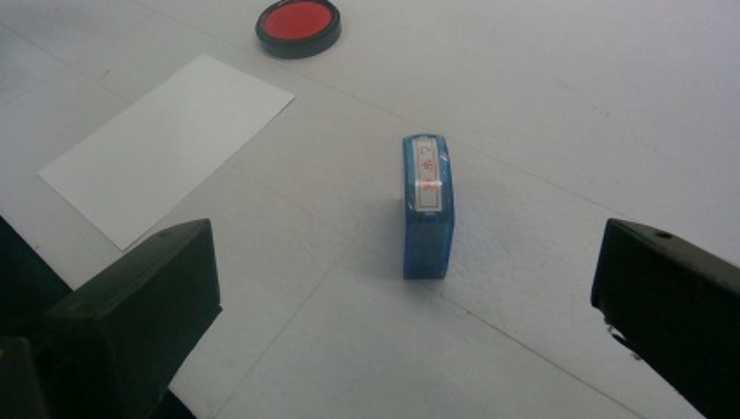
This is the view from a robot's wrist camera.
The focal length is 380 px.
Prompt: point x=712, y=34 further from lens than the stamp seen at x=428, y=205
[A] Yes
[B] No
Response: A

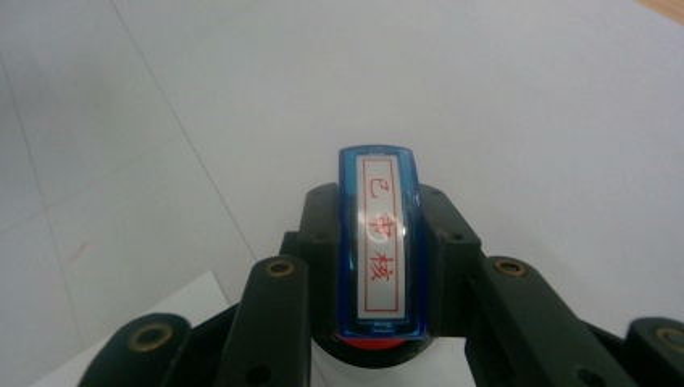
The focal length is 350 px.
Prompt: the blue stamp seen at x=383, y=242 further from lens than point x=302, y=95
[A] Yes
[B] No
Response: B

